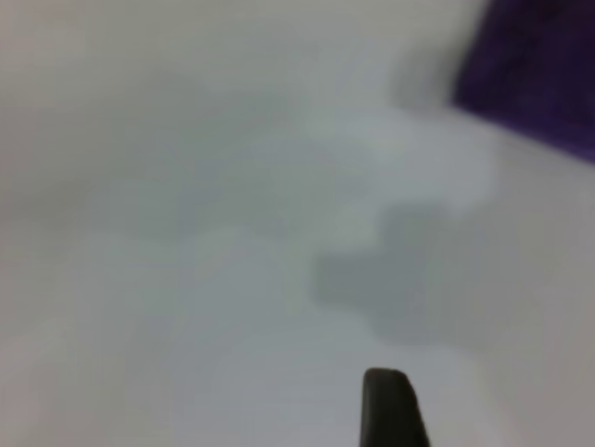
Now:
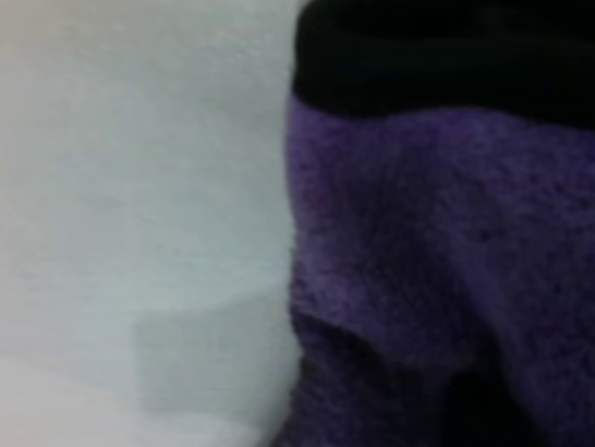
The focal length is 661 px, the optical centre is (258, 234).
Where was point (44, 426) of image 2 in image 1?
[360, 51]
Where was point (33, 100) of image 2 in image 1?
out of view
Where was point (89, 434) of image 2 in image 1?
[383, 55]
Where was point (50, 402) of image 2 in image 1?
[365, 35]
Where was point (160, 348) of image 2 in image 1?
out of view
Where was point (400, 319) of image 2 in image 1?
out of view
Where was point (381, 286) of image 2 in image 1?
out of view
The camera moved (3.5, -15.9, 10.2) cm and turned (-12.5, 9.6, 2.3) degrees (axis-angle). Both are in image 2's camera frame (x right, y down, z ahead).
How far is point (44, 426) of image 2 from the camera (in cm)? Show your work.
Match in image 1: (360, 51)
Lens distortion: small
Corrected for the turn = (360, 51) rotated by (12.5, -9.6, -2.3) degrees = (241, -116)
Disparity in y = -116 - 426 = -542 px
Pixels from centre = -116 - 234 = -350 px
Depth = (focal length × move down - pixels from centre × move ahead) / disparity = (661 × (-15.9) - (-350) × 10.2) / (-542) = (-10509.9 - (-3570)) / (-542) = -6939.9 / (-542) = 12.8 cm
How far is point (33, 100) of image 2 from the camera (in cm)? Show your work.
Match in image 1: out of view, so can't triangulate
Estimated depth ≈ 10.3 cm
